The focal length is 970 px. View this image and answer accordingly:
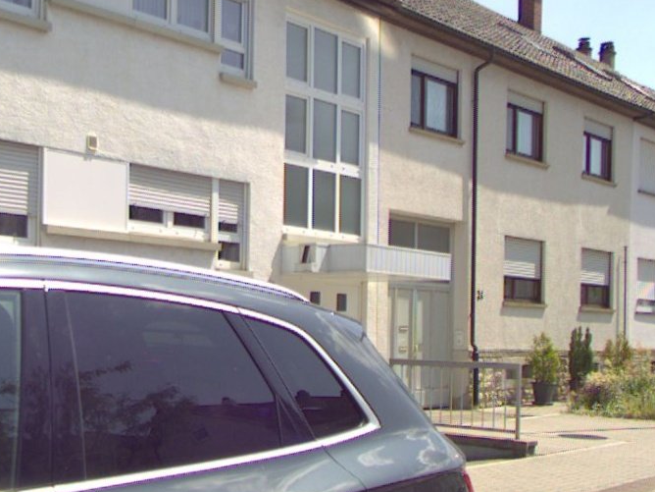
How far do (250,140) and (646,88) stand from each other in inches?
743

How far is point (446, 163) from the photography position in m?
19.2

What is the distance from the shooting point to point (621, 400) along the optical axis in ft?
64.4

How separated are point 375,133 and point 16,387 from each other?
14208 millimetres

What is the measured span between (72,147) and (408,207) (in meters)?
7.90

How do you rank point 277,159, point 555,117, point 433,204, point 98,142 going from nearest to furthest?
point 98,142, point 277,159, point 433,204, point 555,117

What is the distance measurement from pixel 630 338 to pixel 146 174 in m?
14.5

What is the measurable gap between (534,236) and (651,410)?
470 centimetres

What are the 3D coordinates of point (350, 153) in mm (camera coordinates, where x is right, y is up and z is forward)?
(306, 1511, 17376)

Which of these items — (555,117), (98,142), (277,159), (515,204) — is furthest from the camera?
(555,117)

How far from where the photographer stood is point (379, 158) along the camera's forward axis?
1738 cm

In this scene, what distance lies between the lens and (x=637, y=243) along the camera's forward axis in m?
26.3

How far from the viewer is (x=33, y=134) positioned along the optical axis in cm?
1140

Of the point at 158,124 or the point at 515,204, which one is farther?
the point at 515,204

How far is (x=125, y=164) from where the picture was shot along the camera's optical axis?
1256 cm

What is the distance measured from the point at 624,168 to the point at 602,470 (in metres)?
15.8

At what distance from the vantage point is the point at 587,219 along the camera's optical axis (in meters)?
24.0

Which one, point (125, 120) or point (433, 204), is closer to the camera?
point (125, 120)

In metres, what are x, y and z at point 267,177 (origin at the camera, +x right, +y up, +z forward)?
(-0.95, 1.00, 14.93)

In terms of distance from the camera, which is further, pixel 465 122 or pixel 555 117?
pixel 555 117

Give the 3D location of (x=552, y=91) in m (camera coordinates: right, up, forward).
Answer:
(4.56, 3.11, 22.78)

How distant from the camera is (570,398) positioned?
64.7ft

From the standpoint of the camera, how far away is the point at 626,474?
1081 cm
